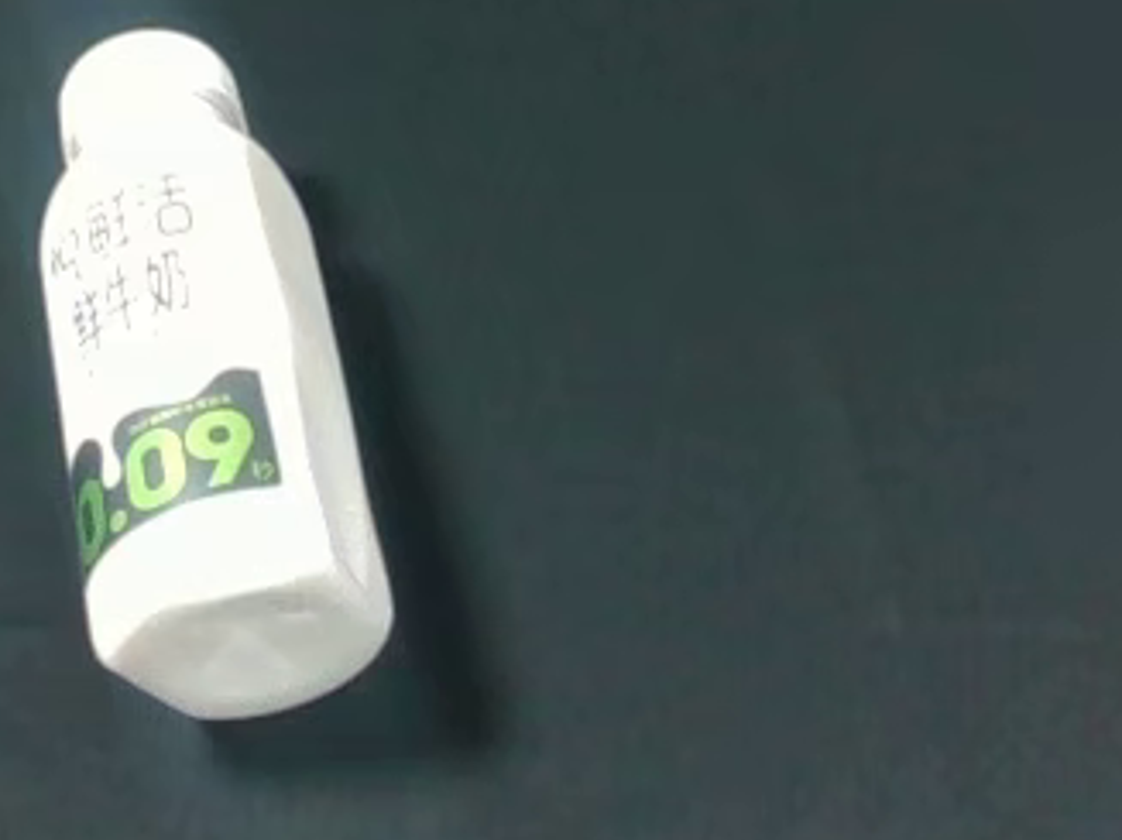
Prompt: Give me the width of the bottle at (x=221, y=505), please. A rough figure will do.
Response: About 2 in.

